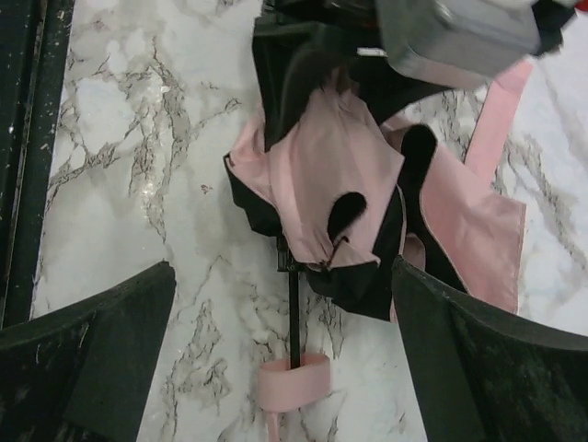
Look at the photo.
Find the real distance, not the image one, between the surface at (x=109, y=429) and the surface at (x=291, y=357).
0.144 m

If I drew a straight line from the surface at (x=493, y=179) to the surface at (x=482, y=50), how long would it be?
0.226 m

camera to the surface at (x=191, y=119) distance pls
0.270 m

